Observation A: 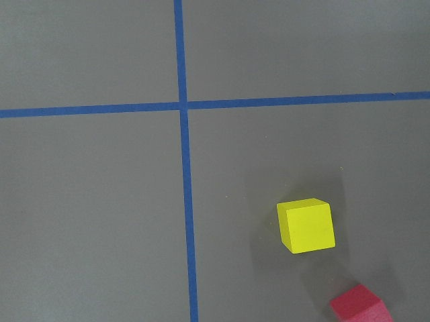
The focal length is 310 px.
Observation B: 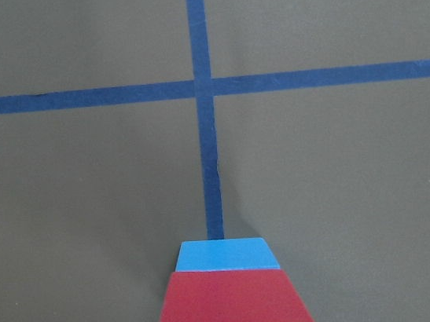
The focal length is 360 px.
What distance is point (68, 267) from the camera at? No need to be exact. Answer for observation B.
8 inches
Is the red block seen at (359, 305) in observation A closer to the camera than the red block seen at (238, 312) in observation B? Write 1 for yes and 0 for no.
0
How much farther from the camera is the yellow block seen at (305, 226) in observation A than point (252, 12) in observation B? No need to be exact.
5 inches
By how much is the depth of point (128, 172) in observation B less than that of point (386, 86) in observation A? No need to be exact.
7 inches
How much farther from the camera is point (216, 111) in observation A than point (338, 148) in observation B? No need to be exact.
7 inches
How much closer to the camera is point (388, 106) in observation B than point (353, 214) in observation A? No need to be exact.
7 inches
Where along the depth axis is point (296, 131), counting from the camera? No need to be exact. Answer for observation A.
16 inches
